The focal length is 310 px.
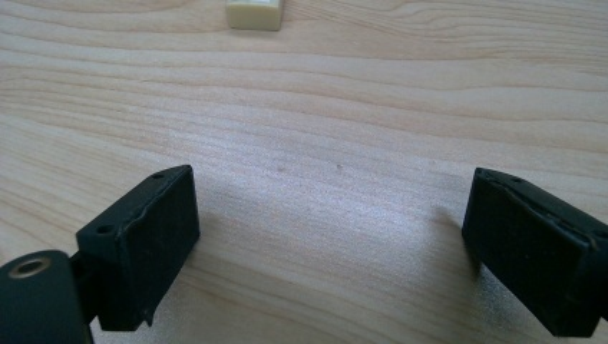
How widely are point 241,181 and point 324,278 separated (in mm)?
42

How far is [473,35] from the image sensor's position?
0.140m

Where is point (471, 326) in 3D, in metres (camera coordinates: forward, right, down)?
(0.087, 0.047, 0.044)

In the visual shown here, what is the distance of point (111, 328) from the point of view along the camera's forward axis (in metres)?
0.062

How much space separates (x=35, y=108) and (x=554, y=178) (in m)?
0.195

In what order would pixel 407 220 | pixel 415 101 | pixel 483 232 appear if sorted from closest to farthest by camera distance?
pixel 483 232, pixel 407 220, pixel 415 101

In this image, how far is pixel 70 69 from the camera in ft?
0.428

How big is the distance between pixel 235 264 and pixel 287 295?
0.018 m

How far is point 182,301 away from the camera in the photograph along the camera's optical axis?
0.090 metres

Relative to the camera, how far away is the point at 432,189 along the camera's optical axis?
0.106 metres

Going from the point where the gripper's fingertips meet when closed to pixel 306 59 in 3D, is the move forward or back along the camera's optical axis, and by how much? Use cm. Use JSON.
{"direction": "forward", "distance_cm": 2.0}

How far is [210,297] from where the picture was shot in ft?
0.298

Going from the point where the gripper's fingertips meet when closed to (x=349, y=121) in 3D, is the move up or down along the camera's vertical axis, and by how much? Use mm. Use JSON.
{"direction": "up", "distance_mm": 26}

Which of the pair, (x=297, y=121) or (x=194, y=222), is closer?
(x=194, y=222)

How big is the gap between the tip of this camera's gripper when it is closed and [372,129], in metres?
0.028

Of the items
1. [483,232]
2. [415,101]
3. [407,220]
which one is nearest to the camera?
[483,232]

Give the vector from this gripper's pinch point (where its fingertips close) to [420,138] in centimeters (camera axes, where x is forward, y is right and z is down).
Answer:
(0.3, 3.5, -1.9)

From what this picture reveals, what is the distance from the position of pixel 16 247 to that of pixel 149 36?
0.317ft

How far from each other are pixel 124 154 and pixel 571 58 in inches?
7.35

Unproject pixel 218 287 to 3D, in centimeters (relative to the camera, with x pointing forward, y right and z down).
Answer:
(9.2, -2.5, 3.4)

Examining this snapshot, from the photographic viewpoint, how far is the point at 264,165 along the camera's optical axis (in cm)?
11.0

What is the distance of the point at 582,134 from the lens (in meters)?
0.116

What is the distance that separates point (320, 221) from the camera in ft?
0.331

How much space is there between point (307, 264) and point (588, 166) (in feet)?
0.346

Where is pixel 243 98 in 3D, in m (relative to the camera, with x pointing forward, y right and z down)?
(0.123, -0.024, -0.029)

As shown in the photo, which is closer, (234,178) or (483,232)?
(483,232)

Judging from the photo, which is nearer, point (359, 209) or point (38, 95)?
point (359, 209)
